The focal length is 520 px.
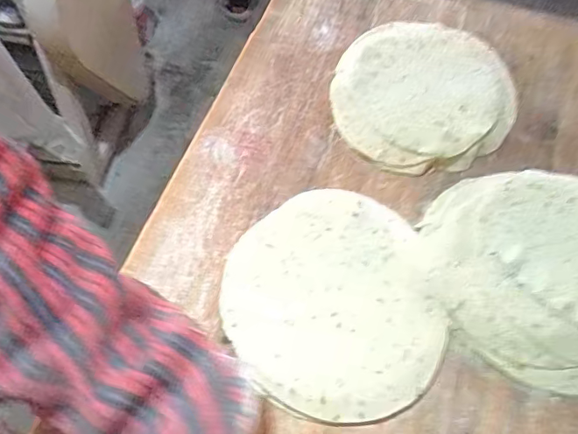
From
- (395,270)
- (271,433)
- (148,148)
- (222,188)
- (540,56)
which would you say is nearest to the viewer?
(271,433)

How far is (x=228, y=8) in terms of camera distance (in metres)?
1.873

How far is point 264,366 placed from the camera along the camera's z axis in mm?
353

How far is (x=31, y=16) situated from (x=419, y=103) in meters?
1.017

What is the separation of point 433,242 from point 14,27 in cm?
111.7

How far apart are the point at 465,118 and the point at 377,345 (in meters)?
0.217

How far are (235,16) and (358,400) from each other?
1.715 meters

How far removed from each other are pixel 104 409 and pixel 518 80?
45.9 cm

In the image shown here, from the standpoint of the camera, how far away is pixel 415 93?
468 millimetres

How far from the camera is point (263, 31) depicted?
524mm

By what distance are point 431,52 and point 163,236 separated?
0.303 m

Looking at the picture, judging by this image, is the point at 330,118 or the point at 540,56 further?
the point at 540,56

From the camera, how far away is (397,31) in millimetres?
517

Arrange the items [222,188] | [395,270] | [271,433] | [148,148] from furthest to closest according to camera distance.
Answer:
[148,148] > [222,188] > [395,270] > [271,433]

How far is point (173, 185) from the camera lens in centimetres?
42.9

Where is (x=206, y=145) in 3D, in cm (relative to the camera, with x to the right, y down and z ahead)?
(-7.3, -6.3, 45.8)

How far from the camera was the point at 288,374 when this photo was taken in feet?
1.147

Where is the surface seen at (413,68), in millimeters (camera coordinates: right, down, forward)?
(115, -137, 481)

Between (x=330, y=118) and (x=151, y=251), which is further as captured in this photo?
(x=330, y=118)

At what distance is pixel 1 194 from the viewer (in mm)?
250

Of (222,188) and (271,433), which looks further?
(222,188)

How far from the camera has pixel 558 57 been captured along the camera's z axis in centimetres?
52.0

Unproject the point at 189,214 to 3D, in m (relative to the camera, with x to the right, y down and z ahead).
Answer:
(-0.081, -0.002, 0.422)
